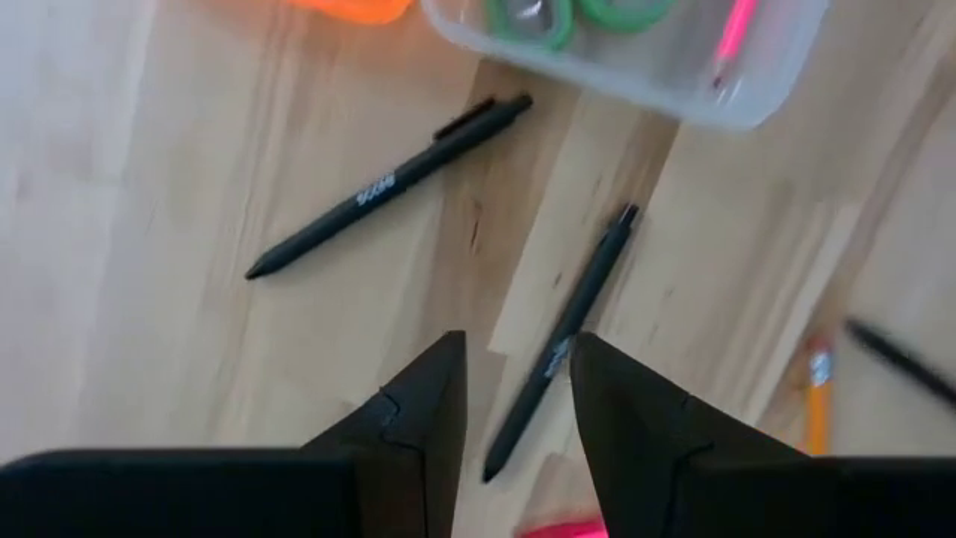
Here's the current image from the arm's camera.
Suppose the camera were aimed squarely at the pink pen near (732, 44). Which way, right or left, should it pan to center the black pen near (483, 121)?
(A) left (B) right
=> (A) left
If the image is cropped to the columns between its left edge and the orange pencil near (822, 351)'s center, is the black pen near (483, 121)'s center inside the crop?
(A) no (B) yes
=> (B) yes
